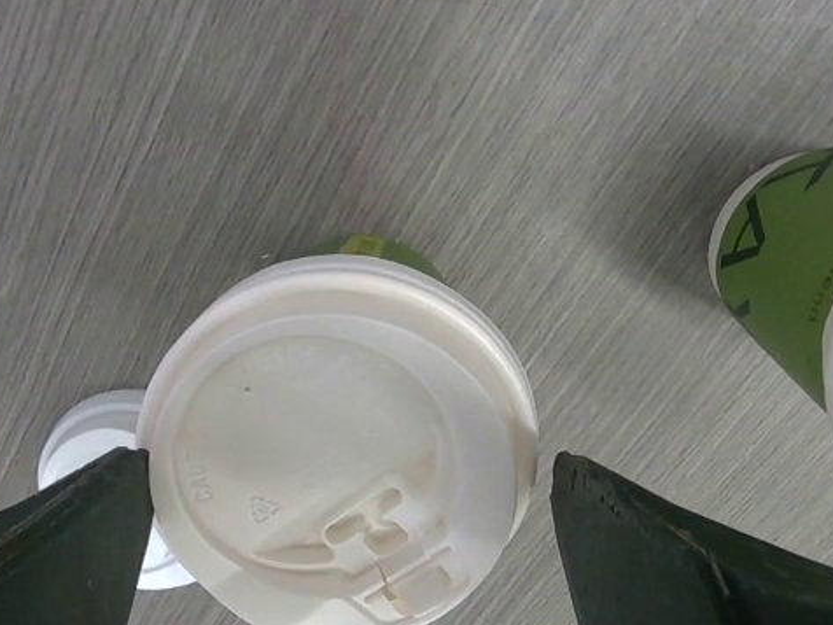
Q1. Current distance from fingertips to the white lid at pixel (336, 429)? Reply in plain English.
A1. The white lid at pixel (336, 429) is located 1.1 cm from the end effector's fingertips.

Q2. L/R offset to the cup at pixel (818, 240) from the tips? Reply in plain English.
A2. Lining my fingers up with the cup at pixel (818, 240) takes a sideways move of 11.4 cm to the right.

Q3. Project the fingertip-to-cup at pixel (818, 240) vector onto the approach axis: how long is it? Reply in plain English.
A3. For the fingertips to be even with the cup at pixel (818, 240), the arm must advance 4.9 cm.

